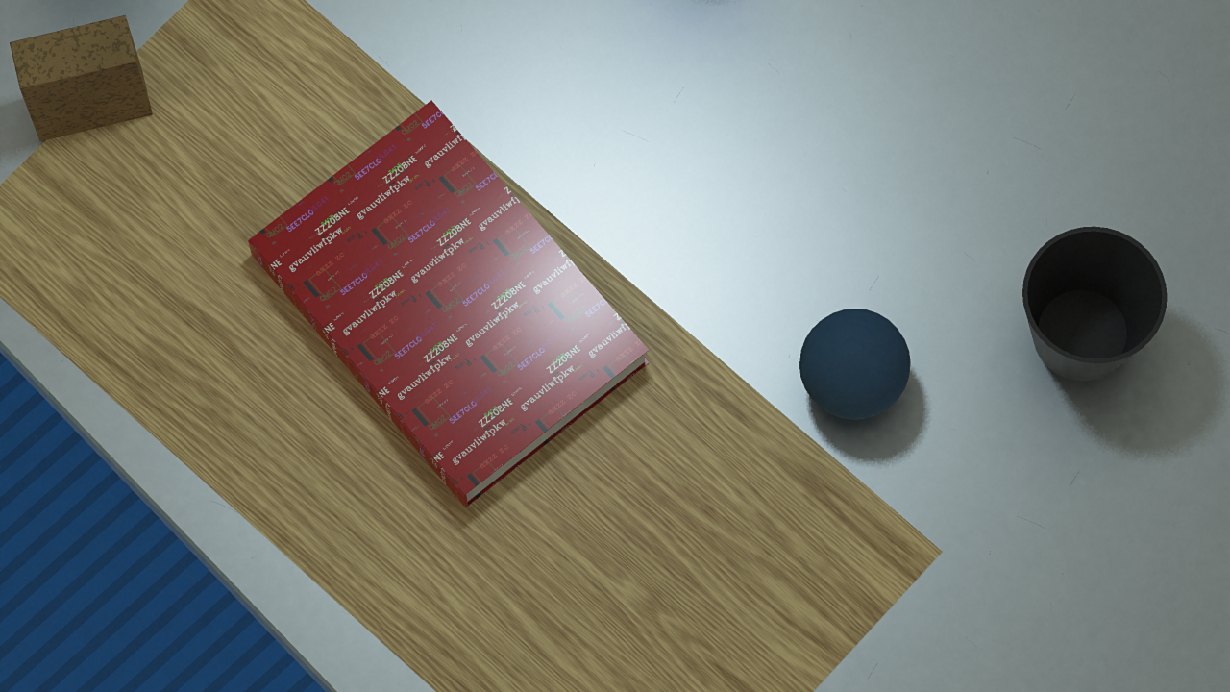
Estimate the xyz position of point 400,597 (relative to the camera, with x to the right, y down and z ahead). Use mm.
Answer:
(-129, 150, 2509)

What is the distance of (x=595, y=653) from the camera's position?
2498 mm

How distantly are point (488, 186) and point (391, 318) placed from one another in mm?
102

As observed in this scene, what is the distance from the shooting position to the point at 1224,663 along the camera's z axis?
2.50 metres

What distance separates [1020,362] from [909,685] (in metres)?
0.21

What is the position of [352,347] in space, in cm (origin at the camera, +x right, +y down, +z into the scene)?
(-15.9, 0.1, 252.9)

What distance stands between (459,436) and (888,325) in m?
0.27

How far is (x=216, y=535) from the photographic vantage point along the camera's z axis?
8.273ft

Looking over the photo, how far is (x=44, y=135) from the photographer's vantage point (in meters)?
2.59

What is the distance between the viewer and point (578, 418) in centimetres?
254.2

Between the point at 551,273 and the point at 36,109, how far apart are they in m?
0.33

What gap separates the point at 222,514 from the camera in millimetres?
2526

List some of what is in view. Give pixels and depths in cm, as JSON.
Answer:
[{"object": "cup", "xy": [1093, 301], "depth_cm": 256.0}, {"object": "book", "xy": [449, 303], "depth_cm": 253.7}]

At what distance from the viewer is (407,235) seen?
8.369 ft

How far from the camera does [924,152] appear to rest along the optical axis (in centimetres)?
259.5
